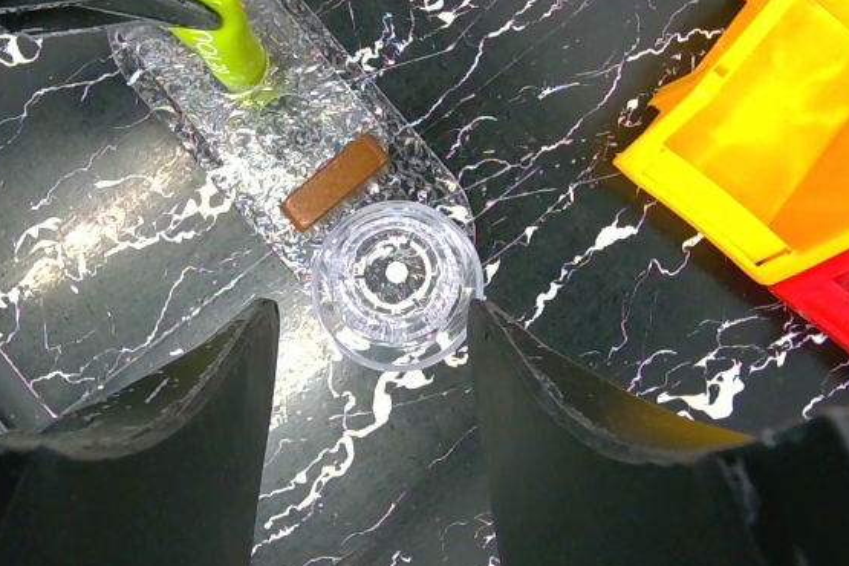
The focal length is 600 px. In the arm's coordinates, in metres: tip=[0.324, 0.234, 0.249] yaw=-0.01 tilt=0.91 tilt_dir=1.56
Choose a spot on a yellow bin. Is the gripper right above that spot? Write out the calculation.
Yellow bin: at (751, 149)
Spot straight below the gripper: (380, 283)
Error right in the image ~ 0.238 m
Error up in the image ~ 0.084 m
Image right, in the arm's axes = (cos(yaw), sin(yaw)) = (cos(-0.01), sin(-0.01)) = (1.000, -0.010)
Image up, in the arm's axes = (-sin(yaw), cos(yaw)) = (0.010, 1.000)
Move = error right * image right + error up * image up = 0.238 * (1.000, -0.010) + 0.084 * (0.010, 1.000) = (0.239, 0.082) m
Target = tip + move = (0.324, 0.234) + (0.239, 0.082) = (0.563, 0.316) m
Length of the move = sqrt(0.239**2 + 0.082**2) = 0.253 m
Lined up (within 0.02 m)? 0.253 >= 0.02, so no
